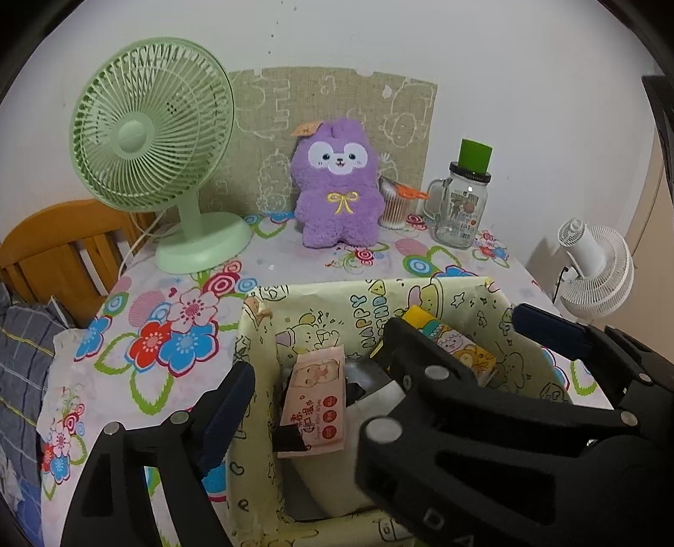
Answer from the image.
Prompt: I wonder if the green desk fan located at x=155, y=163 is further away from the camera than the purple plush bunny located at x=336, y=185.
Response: Nope.

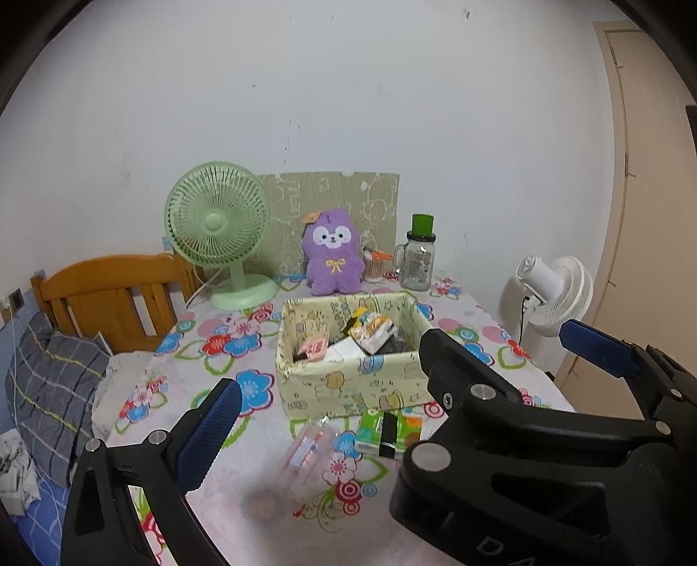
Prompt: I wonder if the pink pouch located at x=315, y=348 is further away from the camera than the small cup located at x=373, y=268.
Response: Nope.

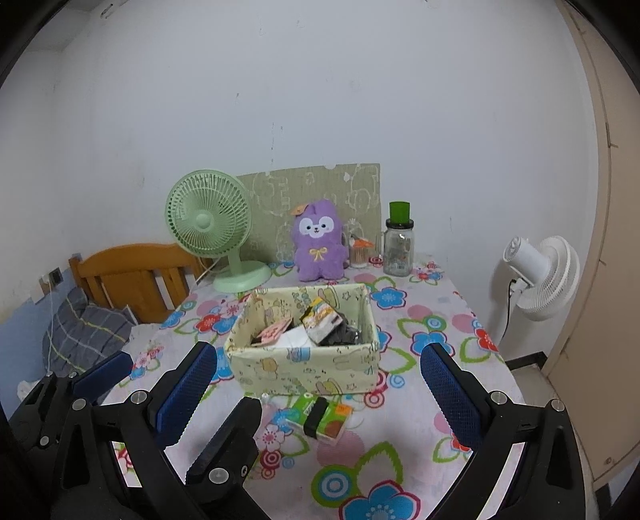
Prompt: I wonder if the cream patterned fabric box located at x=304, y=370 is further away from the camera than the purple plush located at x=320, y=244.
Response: Nope.

